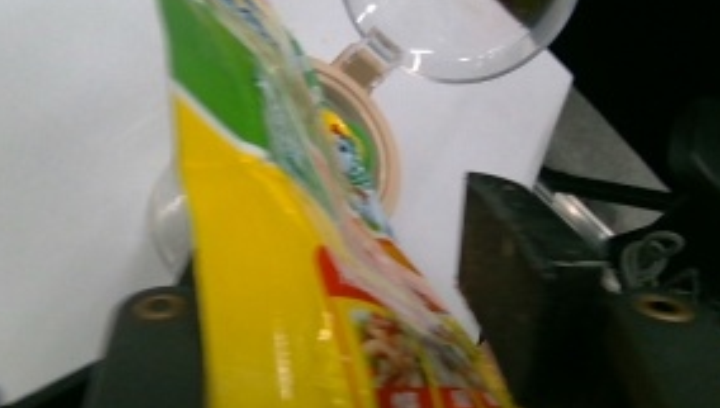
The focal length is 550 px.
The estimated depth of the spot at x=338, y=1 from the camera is 36 centimeters.
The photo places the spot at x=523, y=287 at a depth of 8 centimeters.
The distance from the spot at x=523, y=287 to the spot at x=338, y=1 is 32 centimeters.
